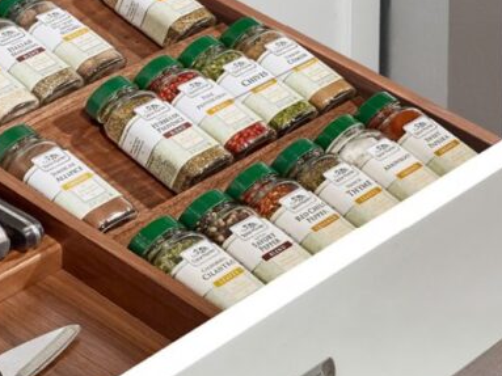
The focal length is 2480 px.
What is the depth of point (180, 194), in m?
1.892
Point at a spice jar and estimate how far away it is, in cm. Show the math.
Location: (155, 135)
Edges: (95, 92), (211, 172)
Size in pixels = √((211 − 95)² + (172 − 92)²) = 141 px
Actual size ≈ 11.0 cm
Distance from the camera = focal length × actual size / size in pixels = 2480 × 11.0 / 141 = 193.5 cm
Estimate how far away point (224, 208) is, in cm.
184.7
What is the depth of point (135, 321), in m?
1.784
